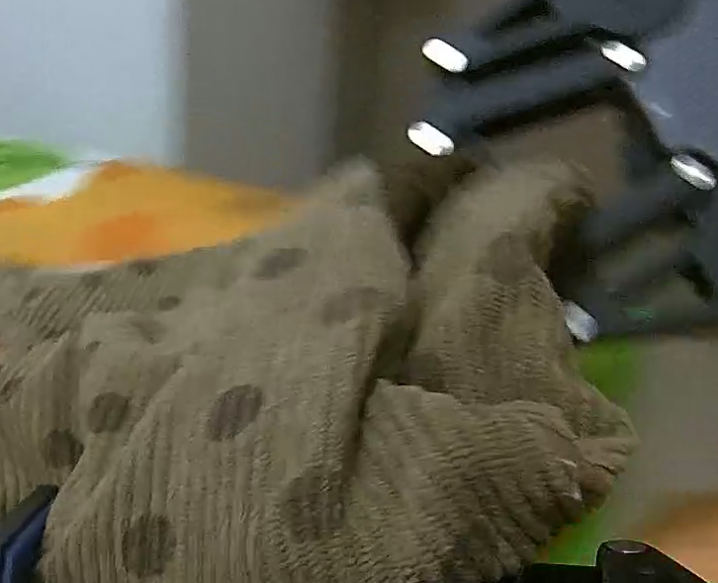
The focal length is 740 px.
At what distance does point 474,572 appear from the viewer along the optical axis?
0.086 metres

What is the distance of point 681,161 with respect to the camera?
6.68 inches

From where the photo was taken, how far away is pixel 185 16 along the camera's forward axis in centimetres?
76.4

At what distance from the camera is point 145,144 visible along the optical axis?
0.842 metres

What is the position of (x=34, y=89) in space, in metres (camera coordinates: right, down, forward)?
(-0.401, -0.263, 0.850)

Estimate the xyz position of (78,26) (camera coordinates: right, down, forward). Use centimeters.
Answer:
(-31.6, -31.7, 78.6)

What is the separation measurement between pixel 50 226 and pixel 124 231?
0.040 m

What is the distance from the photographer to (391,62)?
1.252 m

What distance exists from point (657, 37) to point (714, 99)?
0.076ft

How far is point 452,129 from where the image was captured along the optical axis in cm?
18.8

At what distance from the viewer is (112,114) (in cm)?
83.3

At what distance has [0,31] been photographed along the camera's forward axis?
82.0cm

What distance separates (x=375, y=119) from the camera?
51.90 inches

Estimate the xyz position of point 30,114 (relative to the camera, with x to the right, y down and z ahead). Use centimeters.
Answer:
(-41.5, -23.5, 87.0)
